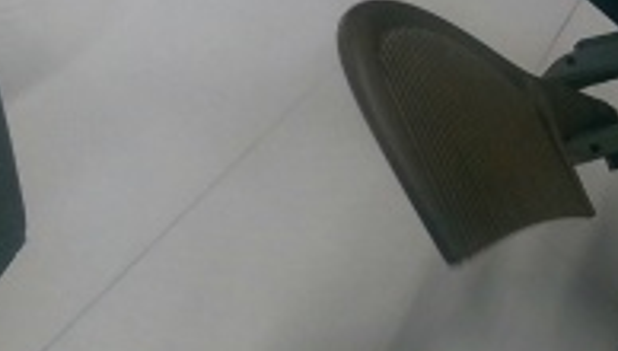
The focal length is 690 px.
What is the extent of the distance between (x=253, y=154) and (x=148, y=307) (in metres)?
0.09

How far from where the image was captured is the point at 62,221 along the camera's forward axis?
244 mm

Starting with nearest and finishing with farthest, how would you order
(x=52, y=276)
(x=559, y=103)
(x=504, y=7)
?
(x=559, y=103) < (x=52, y=276) < (x=504, y=7)

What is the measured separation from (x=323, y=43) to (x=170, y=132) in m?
0.11

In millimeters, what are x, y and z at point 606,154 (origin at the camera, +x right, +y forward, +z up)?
(94, 217, 7)

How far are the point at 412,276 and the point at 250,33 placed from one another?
0.14 m

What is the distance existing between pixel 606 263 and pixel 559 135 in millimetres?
198

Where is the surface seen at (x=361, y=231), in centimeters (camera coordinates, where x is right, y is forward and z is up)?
(2.3, 30.5, -2.4)

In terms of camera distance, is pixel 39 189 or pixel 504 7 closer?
pixel 39 189

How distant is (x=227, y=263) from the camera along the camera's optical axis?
0.27 m

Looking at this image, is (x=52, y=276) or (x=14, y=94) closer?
(x=52, y=276)

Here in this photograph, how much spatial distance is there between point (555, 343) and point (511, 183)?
8.15 inches

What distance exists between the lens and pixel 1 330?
217mm

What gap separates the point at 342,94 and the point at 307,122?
0.03 meters

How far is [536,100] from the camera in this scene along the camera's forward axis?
0.19m

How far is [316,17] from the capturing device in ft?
1.20

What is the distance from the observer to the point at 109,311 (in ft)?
0.78

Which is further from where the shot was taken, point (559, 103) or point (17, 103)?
point (17, 103)

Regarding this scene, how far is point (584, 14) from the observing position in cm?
50.8

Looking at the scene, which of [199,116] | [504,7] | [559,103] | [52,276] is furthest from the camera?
[504,7]

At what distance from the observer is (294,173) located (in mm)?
304

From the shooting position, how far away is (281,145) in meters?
0.31

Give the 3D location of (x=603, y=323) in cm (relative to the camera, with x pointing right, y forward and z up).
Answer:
(14.9, 34.7, -7.5)
